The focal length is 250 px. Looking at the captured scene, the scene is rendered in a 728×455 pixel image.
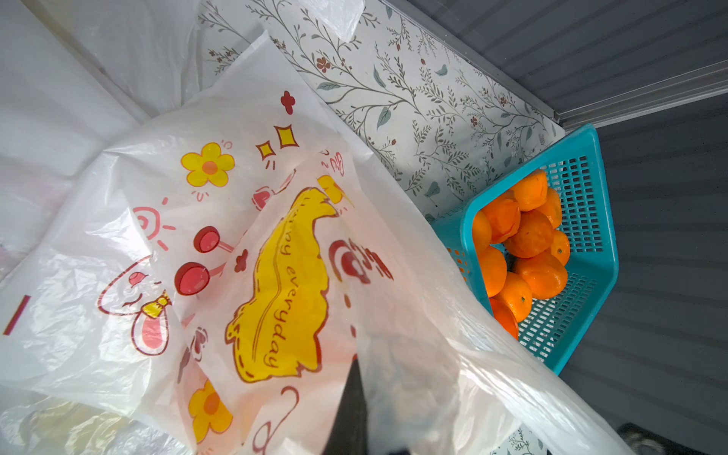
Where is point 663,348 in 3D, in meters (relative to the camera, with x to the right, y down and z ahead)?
(0.511, 0.193, 0.433)

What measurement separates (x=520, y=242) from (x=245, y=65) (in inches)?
16.53

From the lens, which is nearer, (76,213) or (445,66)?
(76,213)

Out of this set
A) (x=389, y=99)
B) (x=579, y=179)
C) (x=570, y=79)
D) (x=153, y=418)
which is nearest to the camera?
(x=153, y=418)

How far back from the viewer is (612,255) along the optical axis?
17.28 inches

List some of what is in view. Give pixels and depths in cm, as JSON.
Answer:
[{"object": "oranges", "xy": [527, 244], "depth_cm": 39.0}]

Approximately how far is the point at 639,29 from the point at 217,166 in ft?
1.905

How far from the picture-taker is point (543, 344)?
374 mm

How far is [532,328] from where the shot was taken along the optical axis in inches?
15.77

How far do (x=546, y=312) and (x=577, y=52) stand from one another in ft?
1.321

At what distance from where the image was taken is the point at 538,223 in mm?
387

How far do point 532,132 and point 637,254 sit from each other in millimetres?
286

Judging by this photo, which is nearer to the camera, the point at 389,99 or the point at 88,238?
the point at 88,238

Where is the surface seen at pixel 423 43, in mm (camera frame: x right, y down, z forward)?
(84, -240, 356)

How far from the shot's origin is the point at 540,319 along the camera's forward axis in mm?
410

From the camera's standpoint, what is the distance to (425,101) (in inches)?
14.11

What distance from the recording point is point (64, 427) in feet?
0.595

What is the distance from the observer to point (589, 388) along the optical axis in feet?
1.663
